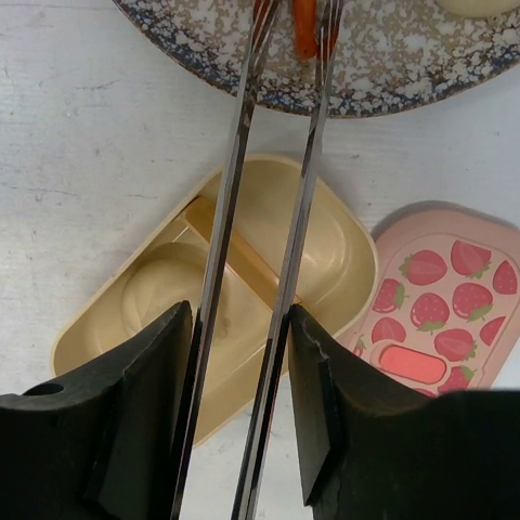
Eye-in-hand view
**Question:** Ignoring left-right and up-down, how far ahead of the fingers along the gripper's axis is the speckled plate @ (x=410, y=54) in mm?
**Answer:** 124

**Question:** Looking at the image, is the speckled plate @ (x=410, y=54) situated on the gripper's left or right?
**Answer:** right

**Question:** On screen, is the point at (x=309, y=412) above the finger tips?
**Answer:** no

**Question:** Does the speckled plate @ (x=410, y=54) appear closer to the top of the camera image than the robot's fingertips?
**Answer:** yes

